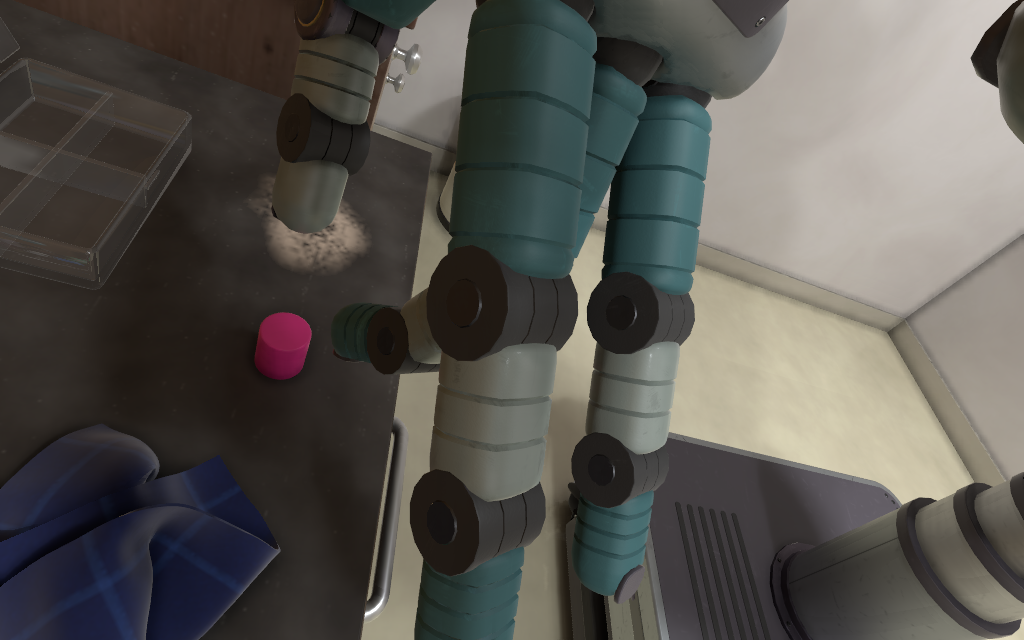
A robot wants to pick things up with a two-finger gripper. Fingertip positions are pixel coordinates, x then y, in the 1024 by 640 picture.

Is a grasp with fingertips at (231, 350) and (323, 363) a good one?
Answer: Yes

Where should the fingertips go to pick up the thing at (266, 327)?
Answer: [[231, 346], [325, 362]]

